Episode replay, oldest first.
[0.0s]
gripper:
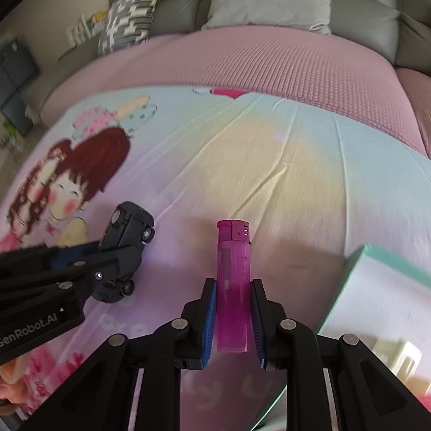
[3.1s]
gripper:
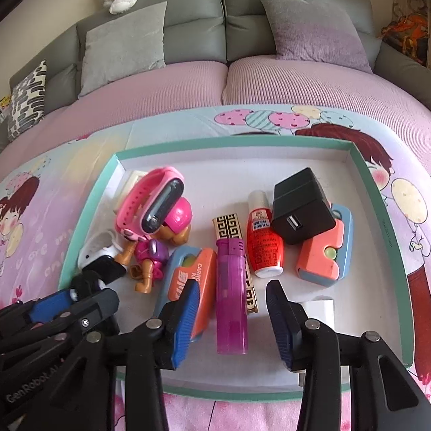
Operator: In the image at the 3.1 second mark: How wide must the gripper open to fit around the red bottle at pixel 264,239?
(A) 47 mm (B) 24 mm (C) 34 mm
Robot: (B)
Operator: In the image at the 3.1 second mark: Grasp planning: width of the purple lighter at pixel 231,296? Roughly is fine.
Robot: 19 mm.
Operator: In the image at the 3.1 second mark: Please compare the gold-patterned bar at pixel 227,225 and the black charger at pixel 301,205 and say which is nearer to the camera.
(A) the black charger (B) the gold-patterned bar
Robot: (A)
